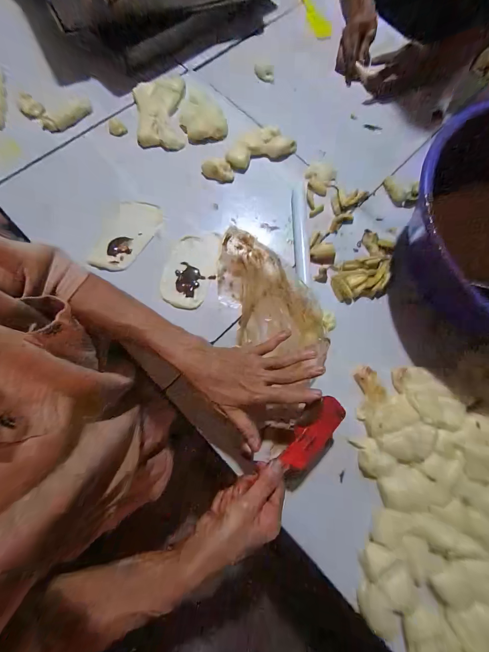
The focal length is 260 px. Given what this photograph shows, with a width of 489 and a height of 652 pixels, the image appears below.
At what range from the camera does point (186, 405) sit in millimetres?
337

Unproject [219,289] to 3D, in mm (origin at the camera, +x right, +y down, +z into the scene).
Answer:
(-43, -68, 464)

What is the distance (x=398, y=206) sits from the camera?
48.8cm

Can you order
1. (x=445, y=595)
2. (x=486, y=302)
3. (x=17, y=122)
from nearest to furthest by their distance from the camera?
(x=445, y=595), (x=486, y=302), (x=17, y=122)

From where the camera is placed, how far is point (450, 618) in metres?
0.360

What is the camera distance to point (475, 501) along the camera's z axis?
37.6cm

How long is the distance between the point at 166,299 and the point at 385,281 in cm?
38.8

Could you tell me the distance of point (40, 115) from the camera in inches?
20.97

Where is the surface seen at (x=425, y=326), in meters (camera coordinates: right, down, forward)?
(0.336, -0.002, 0.465)

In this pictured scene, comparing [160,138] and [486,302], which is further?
[160,138]

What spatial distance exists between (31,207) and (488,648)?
106.0cm

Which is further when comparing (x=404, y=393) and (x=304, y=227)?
(x=304, y=227)

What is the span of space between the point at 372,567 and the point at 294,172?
662 millimetres

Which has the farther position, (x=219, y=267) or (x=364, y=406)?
(x=219, y=267)

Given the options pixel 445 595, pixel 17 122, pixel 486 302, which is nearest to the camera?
pixel 445 595

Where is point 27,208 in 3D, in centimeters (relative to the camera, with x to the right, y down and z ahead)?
(-47.3, -26.5, 59.0)

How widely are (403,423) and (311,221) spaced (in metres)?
0.385

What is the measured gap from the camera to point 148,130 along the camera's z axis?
519 millimetres

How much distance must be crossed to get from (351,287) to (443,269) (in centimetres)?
16.6

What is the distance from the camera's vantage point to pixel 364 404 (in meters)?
0.414

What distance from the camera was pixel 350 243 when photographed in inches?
18.50

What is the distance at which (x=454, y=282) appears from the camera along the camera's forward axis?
1.416 ft

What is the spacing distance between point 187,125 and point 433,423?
71.2cm
